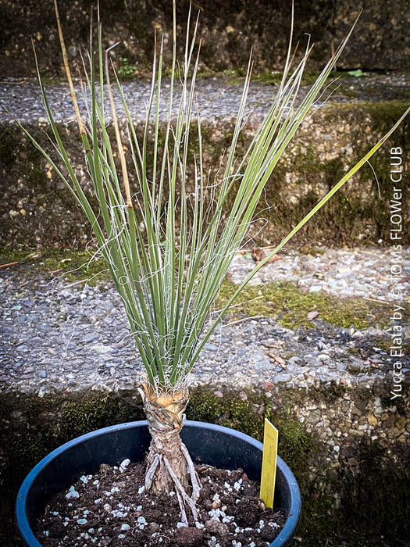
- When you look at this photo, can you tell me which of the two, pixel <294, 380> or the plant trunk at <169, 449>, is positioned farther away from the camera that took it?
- pixel <294, 380>
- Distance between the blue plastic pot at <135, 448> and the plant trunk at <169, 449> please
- 2.5 inches
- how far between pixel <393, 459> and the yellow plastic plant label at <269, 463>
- 7.1 inches
